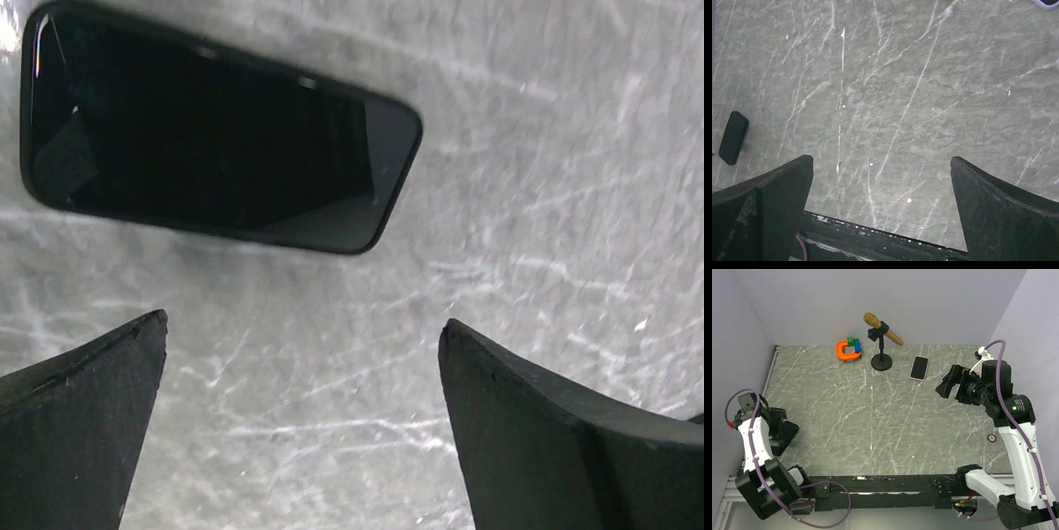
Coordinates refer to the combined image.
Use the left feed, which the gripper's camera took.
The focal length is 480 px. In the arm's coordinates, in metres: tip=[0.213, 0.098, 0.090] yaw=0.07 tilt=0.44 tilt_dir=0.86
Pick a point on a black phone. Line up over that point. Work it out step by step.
Black phone: at (208, 149)
Where the gripper would land: (252, 214)
Offset right in the picture ≈ -0.017 m
Offset up in the picture ≈ 0.031 m
Picture right, in the arm's axes = (cos(yaw), sin(yaw)) = (cos(0.07), sin(0.07)) = (0.998, 0.070)
Picture up, in the arm's axes = (-sin(yaw), cos(yaw)) = (-0.070, 0.998)
Move = offset right · picture right + offset up · picture up = -0.017 · (0.998, 0.070) + 0.031 · (-0.070, 0.998) = (-0.019, 0.030) m
Target = tip + move = (0.213, 0.098) + (-0.019, 0.030) = (0.194, 0.128) m
Distance to move = √((-0.019)² + 0.030²) = 0.036 m
Lined up already (within 0.02 m)? 0.036 ≥ 0.02, so no
